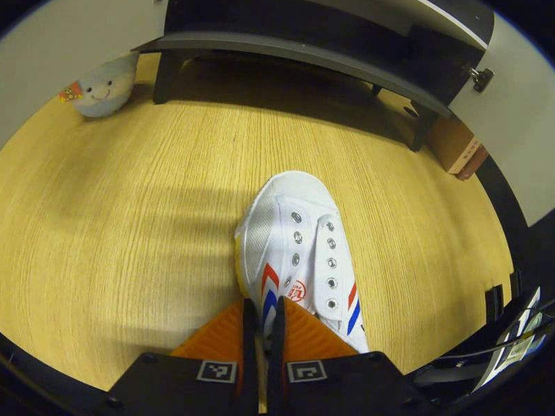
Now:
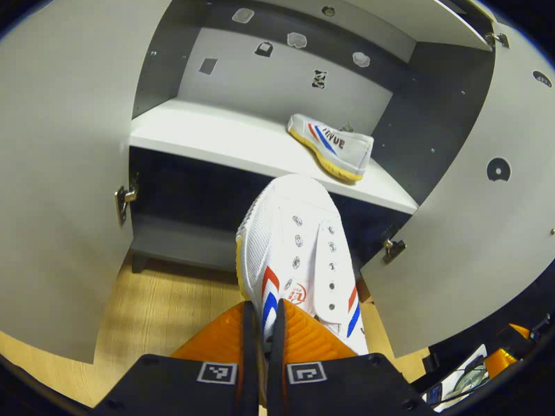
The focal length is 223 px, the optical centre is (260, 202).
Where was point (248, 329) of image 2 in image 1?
on the gripper
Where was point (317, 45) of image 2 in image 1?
out of view
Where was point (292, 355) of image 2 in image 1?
on the gripper
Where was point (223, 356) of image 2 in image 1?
on the gripper
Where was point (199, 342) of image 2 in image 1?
on the gripper
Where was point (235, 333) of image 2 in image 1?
on the gripper
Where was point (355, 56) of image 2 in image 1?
out of view
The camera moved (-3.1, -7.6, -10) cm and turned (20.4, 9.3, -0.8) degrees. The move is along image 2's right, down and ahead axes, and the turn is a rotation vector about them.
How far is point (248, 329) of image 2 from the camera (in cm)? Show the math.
Match in image 1: it moves with the camera, so can't triangulate
Depth by eye ≈ 10.1 cm
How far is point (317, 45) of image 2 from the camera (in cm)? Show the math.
Match in image 1: out of view, so can't triangulate
Depth by eye ≈ 40.3 cm
